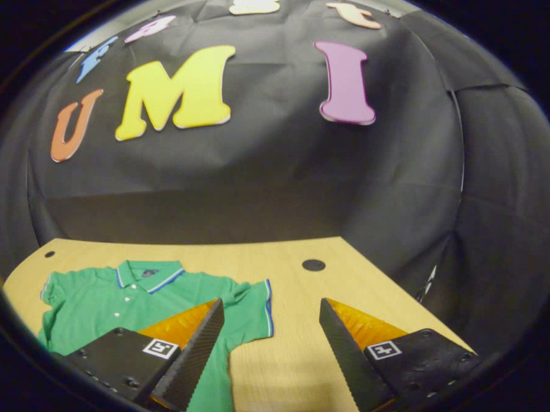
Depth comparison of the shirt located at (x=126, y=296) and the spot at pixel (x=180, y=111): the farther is the spot at pixel (x=180, y=111).
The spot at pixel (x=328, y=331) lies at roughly 106 millimetres from the camera.
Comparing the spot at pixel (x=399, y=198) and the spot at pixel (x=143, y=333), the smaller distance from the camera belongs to the spot at pixel (x=143, y=333).
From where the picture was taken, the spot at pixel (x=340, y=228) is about 570 millimetres away.
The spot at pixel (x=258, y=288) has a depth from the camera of 334 millimetres.
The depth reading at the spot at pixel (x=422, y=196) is 469 millimetres.
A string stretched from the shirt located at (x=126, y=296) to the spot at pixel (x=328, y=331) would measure 373 millimetres.
